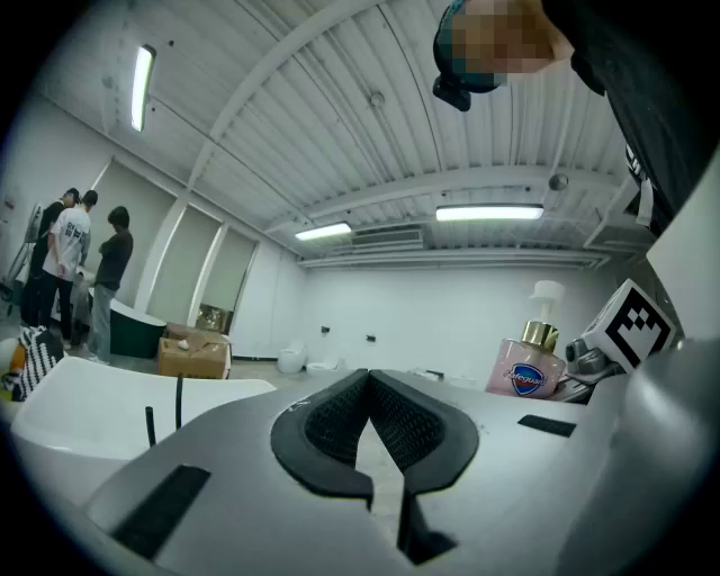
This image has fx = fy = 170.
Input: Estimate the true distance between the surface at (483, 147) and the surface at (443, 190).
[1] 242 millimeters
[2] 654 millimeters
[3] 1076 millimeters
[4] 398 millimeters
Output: 2
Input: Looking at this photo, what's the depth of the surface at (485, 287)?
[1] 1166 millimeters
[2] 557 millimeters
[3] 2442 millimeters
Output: 3
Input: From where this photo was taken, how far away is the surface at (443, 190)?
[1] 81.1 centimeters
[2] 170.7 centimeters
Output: 2
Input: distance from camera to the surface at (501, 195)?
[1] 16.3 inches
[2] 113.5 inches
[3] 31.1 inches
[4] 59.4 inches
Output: 4
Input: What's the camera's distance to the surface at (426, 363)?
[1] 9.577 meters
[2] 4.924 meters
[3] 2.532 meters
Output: 3
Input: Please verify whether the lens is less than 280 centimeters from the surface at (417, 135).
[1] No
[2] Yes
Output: 2
